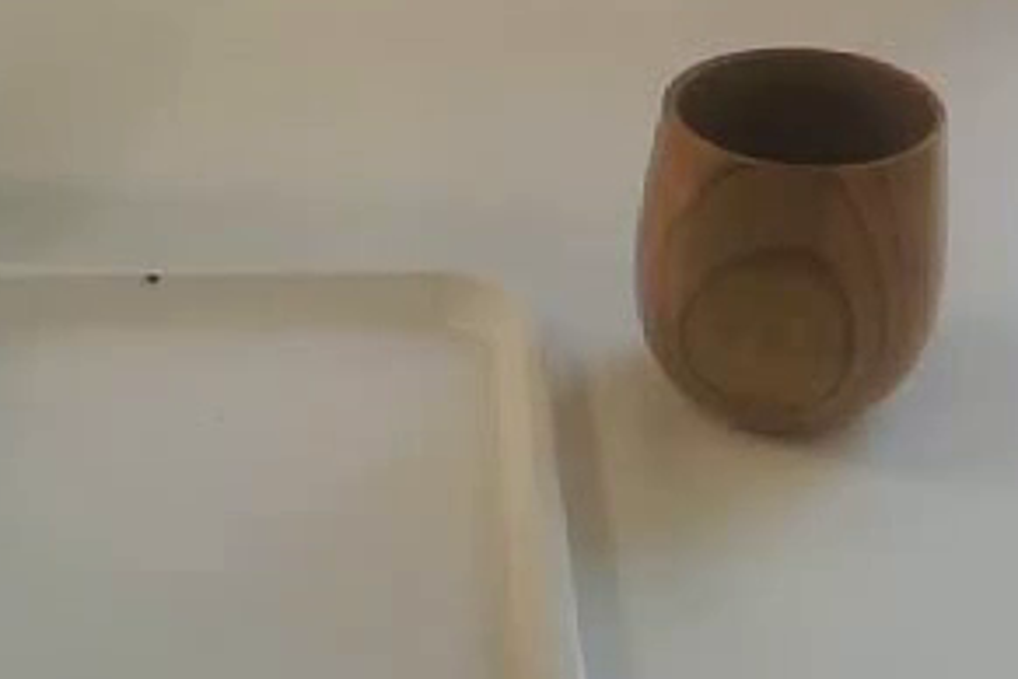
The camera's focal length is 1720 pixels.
true width of the wooden cup at (802, 239) ... 0.077 metres.
the wooden cup at (802, 239) depth value ... 0.412 metres.
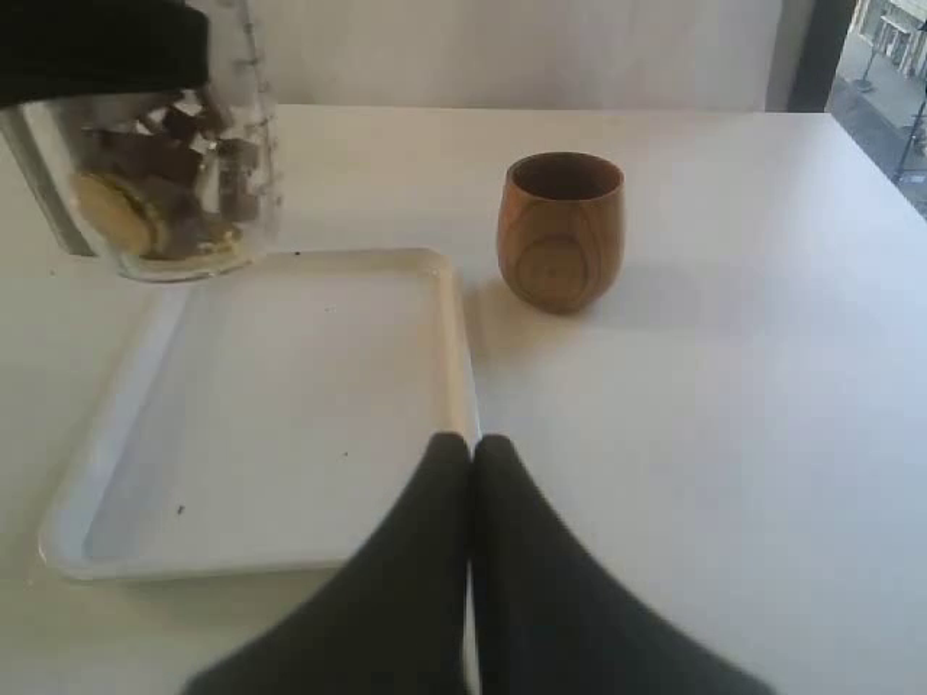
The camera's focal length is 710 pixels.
the wooden cup at (564, 233) depth value ... 0.413 metres.
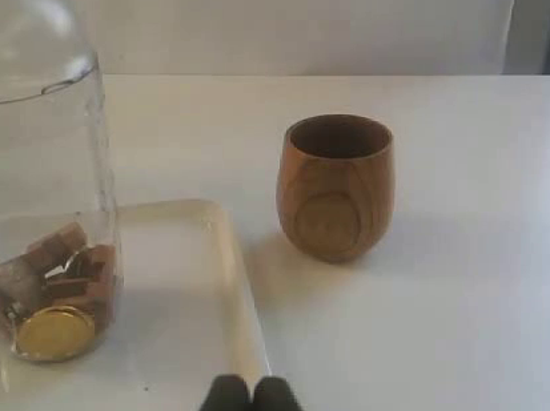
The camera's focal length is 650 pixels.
the wooden cup at (337, 186) depth value ... 0.411 metres.
